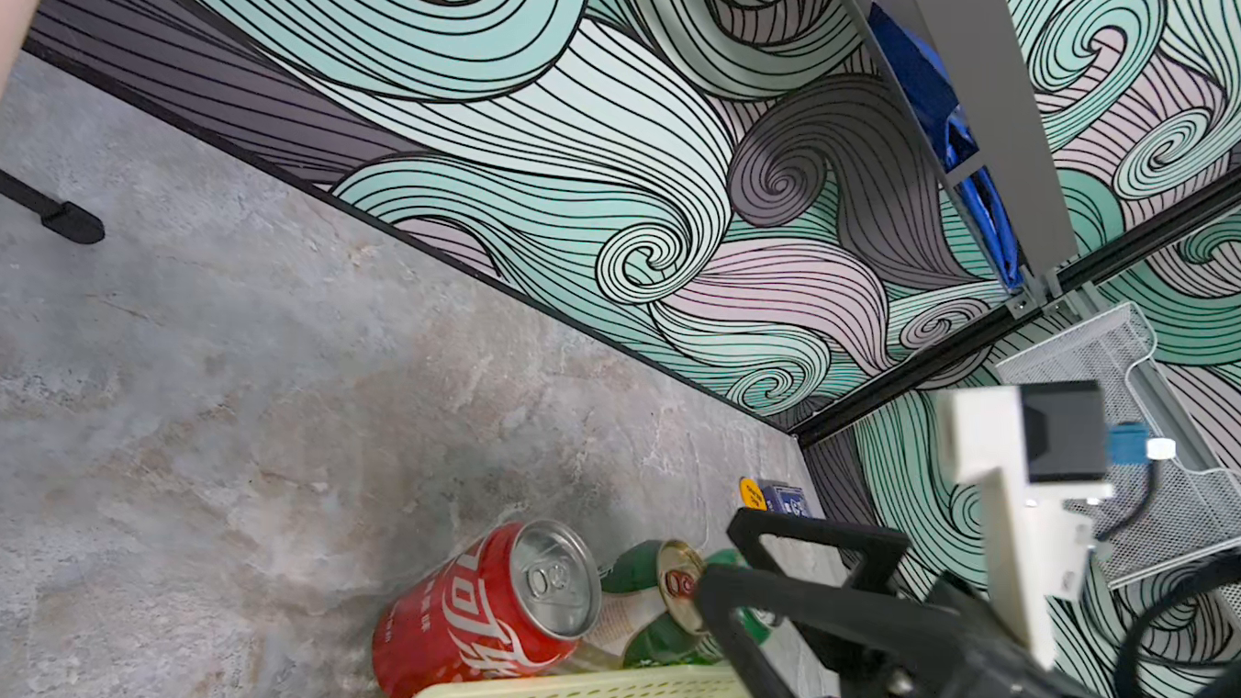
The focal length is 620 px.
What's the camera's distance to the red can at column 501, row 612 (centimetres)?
26.6 cm.
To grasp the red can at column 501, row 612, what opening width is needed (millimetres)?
Somewhere near 58 mm.
